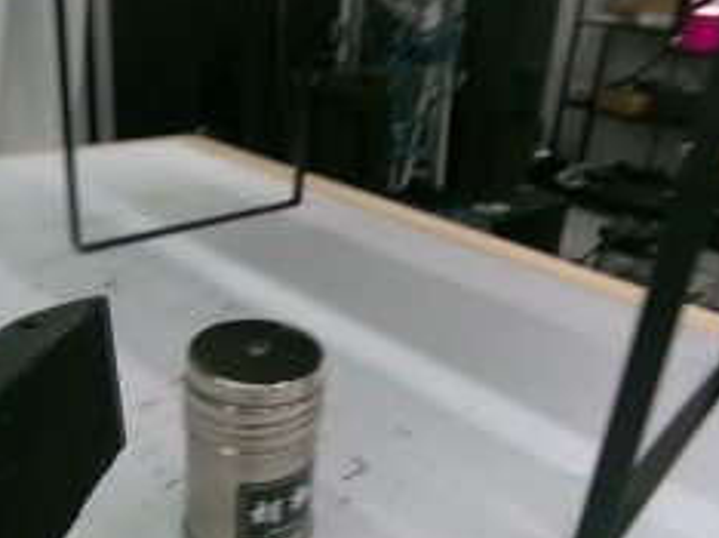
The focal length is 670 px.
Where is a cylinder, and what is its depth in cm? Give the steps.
Position in the image: (250, 456)
Opposite edges: (185, 458), (314, 458)
Apparent span = 314 - 185 = 129 px
Real span ≈ 3.7 cm
Depth = focal length · real span / apparent span = 670 · 3.7 / 129 = 19.2 cm
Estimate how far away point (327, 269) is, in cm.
45.7
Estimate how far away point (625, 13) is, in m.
2.89
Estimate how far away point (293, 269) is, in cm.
45.2
